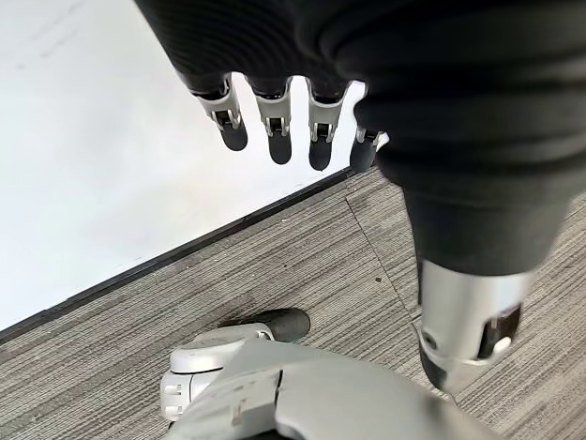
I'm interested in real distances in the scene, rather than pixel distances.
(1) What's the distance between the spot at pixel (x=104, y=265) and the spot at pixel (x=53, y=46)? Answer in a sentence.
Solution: The segment joining the spot at pixel (x=104, y=265) and the spot at pixel (x=53, y=46) has a length of 36.5 centimetres.
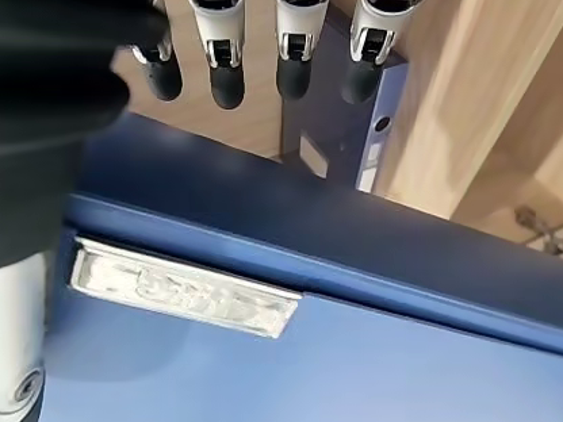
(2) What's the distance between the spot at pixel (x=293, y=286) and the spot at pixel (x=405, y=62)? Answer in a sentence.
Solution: The segment joining the spot at pixel (x=293, y=286) and the spot at pixel (x=405, y=62) has a length of 45.1 centimetres.
